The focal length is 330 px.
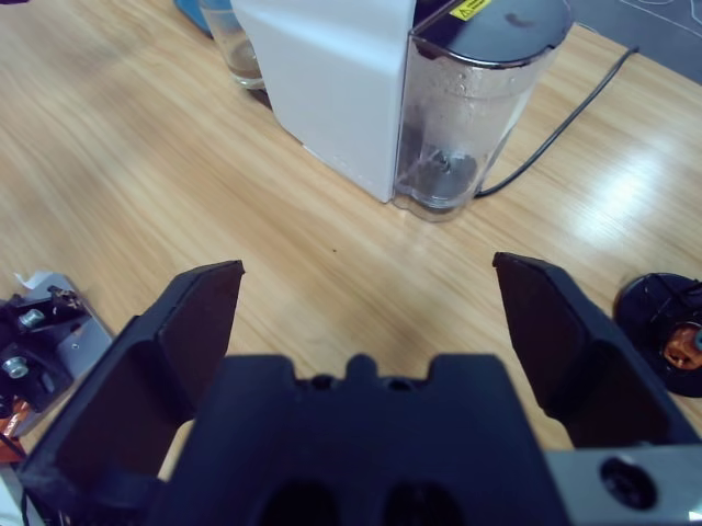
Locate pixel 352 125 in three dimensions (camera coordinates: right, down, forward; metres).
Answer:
(-0.006, -0.133, 0.280)

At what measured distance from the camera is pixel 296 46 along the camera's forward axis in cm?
25.7

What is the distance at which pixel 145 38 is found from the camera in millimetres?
466

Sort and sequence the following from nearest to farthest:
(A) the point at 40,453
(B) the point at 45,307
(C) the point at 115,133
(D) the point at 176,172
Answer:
(A) the point at 40,453 → (B) the point at 45,307 → (D) the point at 176,172 → (C) the point at 115,133

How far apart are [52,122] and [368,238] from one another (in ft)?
1.45

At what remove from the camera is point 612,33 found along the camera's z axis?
1.58 meters

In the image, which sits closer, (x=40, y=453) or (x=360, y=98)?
(x=40, y=453)

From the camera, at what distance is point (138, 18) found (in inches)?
19.27

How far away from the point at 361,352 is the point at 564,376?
0.697ft

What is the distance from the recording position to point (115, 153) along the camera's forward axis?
1.244ft

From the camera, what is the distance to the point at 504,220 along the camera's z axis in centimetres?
33.1

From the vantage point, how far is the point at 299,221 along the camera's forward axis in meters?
0.34

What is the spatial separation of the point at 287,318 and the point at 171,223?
16.8cm

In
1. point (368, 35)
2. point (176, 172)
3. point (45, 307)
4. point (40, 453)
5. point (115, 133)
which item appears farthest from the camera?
point (115, 133)

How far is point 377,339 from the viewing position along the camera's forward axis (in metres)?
0.29

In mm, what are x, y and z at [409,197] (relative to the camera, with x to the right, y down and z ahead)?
(48, -80, 318)

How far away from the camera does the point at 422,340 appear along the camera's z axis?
28.6 cm

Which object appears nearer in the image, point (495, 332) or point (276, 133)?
point (495, 332)

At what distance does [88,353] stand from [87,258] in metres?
0.10

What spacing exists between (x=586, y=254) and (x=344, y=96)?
0.877 ft

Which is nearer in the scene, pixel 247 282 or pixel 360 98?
pixel 360 98

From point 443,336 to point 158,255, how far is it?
0.942ft

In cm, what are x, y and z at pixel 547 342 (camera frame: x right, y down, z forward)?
(5.1, 1.7, 8.8)
